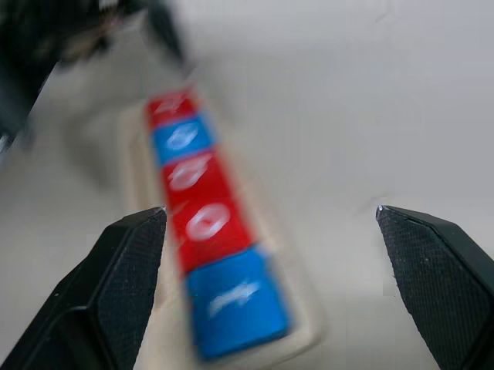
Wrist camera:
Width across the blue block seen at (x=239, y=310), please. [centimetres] approximately 3.2 cm
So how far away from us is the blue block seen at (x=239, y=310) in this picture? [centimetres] approximately 10.6 cm
